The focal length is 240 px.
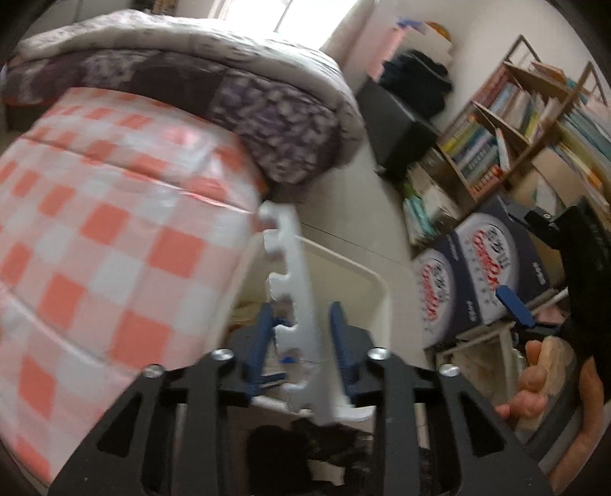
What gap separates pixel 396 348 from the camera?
2.014ft

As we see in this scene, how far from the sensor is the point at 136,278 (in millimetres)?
205

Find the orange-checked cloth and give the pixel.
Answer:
(95, 237)

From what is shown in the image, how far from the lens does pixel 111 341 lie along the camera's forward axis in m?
0.161

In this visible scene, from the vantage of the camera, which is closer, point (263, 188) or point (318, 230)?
point (263, 188)

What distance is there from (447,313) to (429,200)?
467 mm

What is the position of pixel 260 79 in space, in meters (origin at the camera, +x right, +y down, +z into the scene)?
(-0.089, -0.384, 0.412)

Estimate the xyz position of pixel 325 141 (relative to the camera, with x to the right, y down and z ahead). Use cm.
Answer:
(5.8, -25.8, 49.8)

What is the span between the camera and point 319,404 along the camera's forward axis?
0.104 meters

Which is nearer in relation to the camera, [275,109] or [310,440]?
[310,440]

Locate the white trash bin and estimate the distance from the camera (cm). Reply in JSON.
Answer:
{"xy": [376, 289], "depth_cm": 35.1}

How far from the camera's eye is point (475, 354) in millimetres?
560

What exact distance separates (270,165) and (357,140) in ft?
0.885

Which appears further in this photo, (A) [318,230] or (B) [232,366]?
(A) [318,230]

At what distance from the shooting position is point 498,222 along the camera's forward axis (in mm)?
515

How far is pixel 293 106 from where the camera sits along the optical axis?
1.424ft

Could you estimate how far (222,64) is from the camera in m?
0.406

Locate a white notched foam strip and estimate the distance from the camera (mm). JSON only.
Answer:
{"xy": [296, 289], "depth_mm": 124}

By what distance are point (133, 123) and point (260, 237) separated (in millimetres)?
348

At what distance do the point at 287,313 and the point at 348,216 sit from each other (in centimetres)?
76.6
